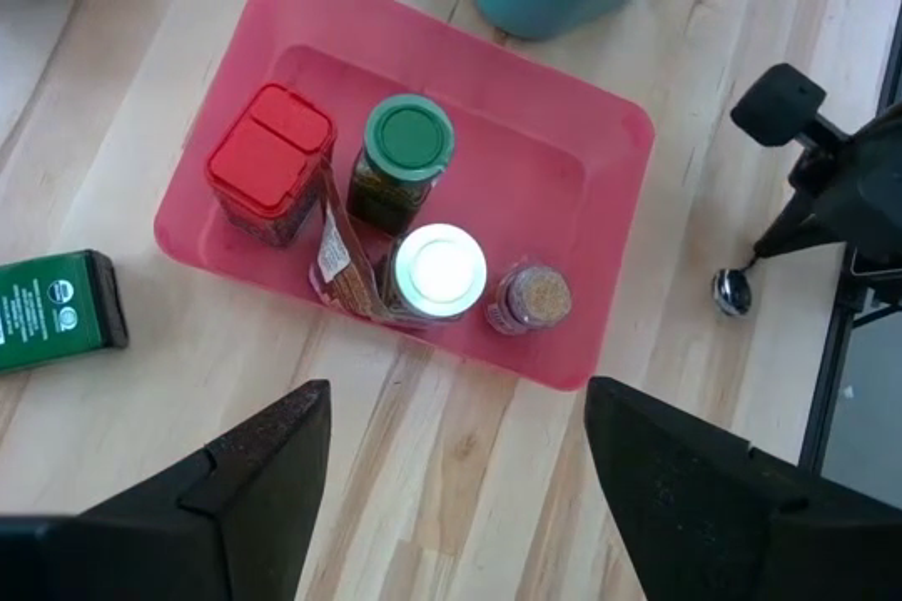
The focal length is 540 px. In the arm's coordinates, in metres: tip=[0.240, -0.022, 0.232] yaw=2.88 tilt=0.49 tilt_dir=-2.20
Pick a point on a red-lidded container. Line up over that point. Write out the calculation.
Red-lidded container: pixel (269, 154)
Where the gripper would land: (357, 376)
Offset right in the picture ≈ -0.052 m
Offset up in the picture ≈ 0.113 m
Picture right, in the arm's axes = (cos(yaw), sin(yaw)) = (cos(2.88), sin(2.88)) = (-0.966, 0.259)
Picture up, in the arm's axes = (-sin(yaw), cos(yaw)) = (-0.259, -0.966)
Move = offset right * picture right + offset up * picture up = -0.052 * (-0.966, 0.259) + 0.113 * (-0.259, -0.966) = (0.021, -0.123) m
Goal = tip + move = (0.240, -0.022) + (0.021, -0.123) = (0.261, -0.145) m
Distance to move = sqrt(0.021^2 + (-0.123)^2) = 0.125 m
Lined up before the move (within 0.02 m)? 0.125 >= 0.02, so no
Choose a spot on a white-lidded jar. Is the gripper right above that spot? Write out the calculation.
White-lidded jar: pixel (440, 271)
Where the gripper would land: (357, 376)
Offset right in the picture ≈ 0.030 m
Offset up in the picture ≈ 0.051 m
Picture right, in the arm's axes = (cos(yaw), sin(yaw)) = (cos(2.88), sin(2.88)) = (-0.966, 0.259)
Picture up, in the arm's axes = (-sin(yaw), cos(yaw)) = (-0.259, -0.966)
Move = offset right * picture right + offset up * picture up = 0.030 * (-0.966, 0.259) + 0.051 * (-0.259, -0.966) = (-0.042, -0.041) m
Goal = tip + move = (0.240, -0.022) + (-0.042, -0.041) = (0.198, -0.063) m
Distance to move = sqrt((-0.042)^2 + (-0.041)^2) = 0.059 m
Lined up (within 0.02 m)? 0.059 >= 0.02, so no
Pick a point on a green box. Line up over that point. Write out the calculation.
Green box: pixel (29, 313)
Where the gripper would land: (357, 376)
Offset right in the picture ≈ -0.181 m
Offset up in the picture ≈ 0.037 m
Picture right, in the arm's axes = (cos(yaw), sin(yaw)) = (cos(2.88), sin(2.88)) = (-0.966, 0.259)
Picture up, in the arm's axes = (-sin(yaw), cos(yaw)) = (-0.259, -0.966)
Move = offset right * picture right + offset up * picture up = -0.181 * (-0.966, 0.259) + 0.037 * (-0.259, -0.966) = (0.165, -0.083) m
Goal = tip + move = (0.240, -0.022) + (0.165, -0.083) = (0.405, -0.105) m
Distance to move = sqrt(0.165^2 + (-0.083)^2) = 0.185 m
Lined up before the move (within 0.02 m)? 0.185 >= 0.02, so no
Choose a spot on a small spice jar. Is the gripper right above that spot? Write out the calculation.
Small spice jar: pixel (533, 297)
Where the gripper would land: (357, 376)
Offset right in the picture ≈ 0.098 m
Offset up in the picture ≈ 0.046 m
Picture right, in the arm's axes = (cos(yaw), sin(yaw)) = (cos(2.88), sin(2.88)) = (-0.966, 0.259)
Picture up, in the arm's axes = (-sin(yaw), cos(yaw)) = (-0.259, -0.966)
Move = offset right * picture right + offset up * picture up = 0.098 * (-0.966, 0.259) + 0.046 * (-0.259, -0.966) = (-0.107, -0.019) m
Goal = tip + move = (0.240, -0.022) + (-0.107, -0.019) = (0.133, -0.041) m
Distance to move = sqrt((-0.107)^2 + (-0.019)^2) = 0.109 m
Lined up (within 0.02 m)? 0.109 >= 0.02, so no
